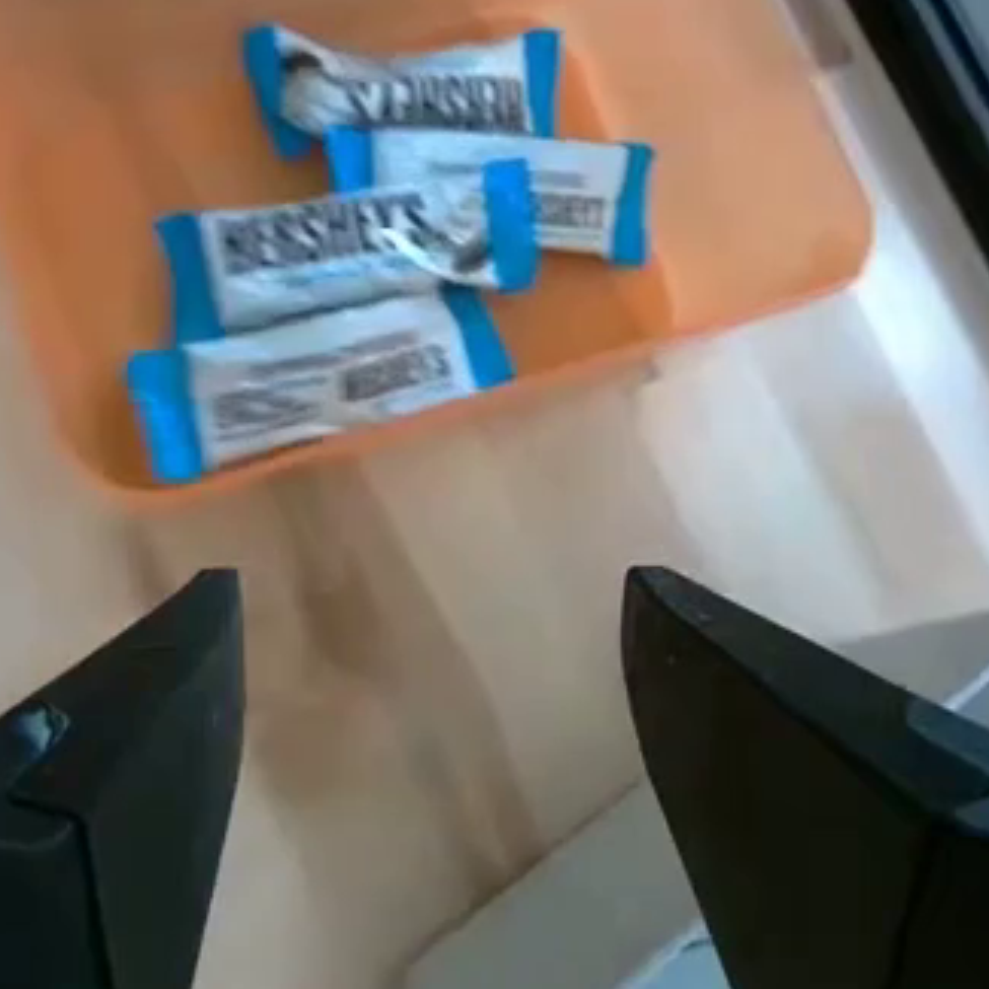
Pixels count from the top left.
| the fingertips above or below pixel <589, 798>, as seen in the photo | above |
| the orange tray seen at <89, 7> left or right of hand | left |
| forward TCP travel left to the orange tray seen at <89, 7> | 6 inches |
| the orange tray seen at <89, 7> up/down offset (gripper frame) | 3 inches up |
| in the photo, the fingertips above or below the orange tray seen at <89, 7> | below |
